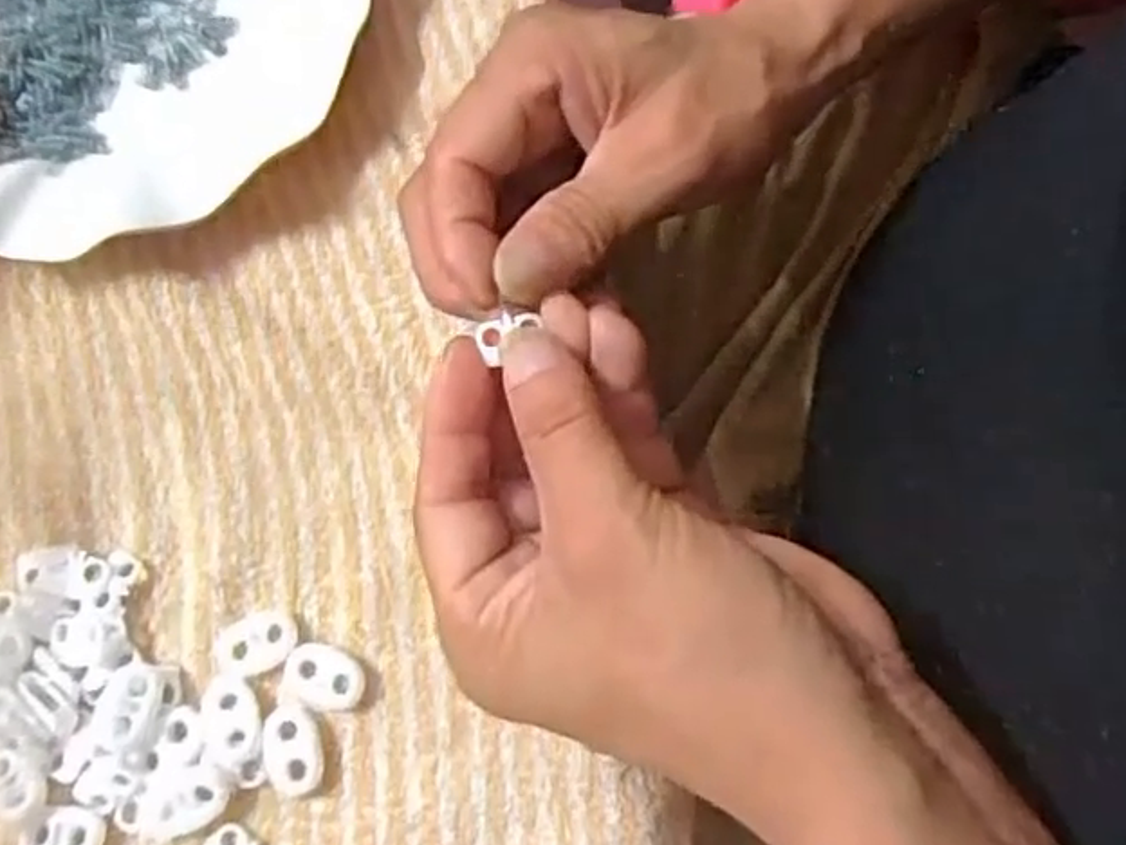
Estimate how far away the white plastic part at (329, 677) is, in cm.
28.7
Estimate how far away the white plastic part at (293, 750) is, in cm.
28.0
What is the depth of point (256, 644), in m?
0.29
